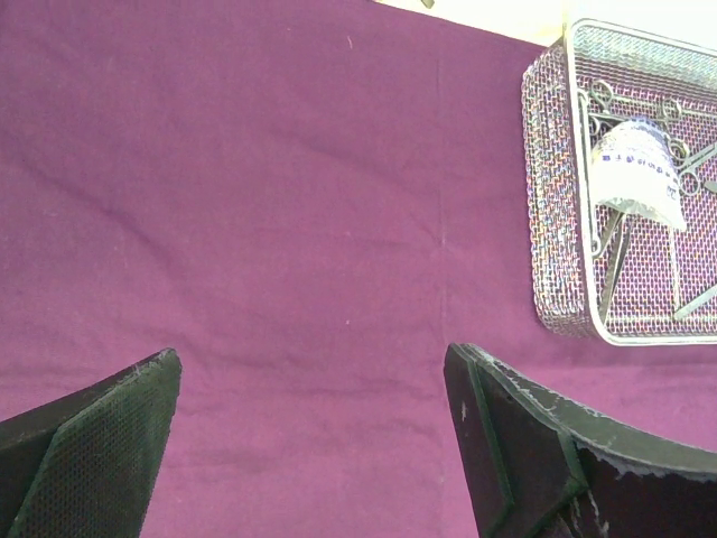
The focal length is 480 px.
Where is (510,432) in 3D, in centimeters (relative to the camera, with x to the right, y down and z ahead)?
(3.1, 3.3, 9.8)

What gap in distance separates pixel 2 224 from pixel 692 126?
0.603 m

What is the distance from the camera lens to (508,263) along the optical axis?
397 millimetres

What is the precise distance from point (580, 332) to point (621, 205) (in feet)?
0.414

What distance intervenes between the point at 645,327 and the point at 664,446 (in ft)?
1.384

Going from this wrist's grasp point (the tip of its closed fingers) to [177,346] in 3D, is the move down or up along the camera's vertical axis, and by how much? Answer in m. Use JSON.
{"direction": "down", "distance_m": 0.024}

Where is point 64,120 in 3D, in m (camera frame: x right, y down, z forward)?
(-0.184, -0.093, 0.294)

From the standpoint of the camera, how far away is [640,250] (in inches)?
17.61

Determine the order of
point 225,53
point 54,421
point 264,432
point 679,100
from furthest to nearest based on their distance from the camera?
point 679,100, point 225,53, point 264,432, point 54,421

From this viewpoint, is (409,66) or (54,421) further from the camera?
(409,66)

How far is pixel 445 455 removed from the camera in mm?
355

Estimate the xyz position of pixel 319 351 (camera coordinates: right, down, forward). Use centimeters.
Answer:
(-2.7, 5.7, 33.3)

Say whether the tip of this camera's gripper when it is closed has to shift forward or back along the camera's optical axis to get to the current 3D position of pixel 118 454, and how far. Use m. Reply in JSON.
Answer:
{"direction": "back", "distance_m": 0.047}

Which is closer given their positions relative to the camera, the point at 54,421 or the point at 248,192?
the point at 54,421

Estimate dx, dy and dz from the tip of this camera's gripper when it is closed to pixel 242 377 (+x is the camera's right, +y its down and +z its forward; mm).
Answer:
(-64, 45, 165)

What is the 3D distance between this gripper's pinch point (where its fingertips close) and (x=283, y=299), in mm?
185

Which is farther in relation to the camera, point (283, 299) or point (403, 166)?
point (403, 166)

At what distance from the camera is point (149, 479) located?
0.120 meters

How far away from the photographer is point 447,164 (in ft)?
1.274

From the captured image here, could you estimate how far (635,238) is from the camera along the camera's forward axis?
446 millimetres

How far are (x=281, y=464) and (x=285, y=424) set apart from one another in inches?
1.01

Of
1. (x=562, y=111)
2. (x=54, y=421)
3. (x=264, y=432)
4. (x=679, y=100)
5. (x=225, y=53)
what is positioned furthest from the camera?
(x=679, y=100)

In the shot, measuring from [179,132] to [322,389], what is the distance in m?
0.198

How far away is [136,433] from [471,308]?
30.3 cm

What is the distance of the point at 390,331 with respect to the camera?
13.89 inches

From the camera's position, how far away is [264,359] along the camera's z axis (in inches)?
12.56

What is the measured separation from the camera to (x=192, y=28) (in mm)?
330
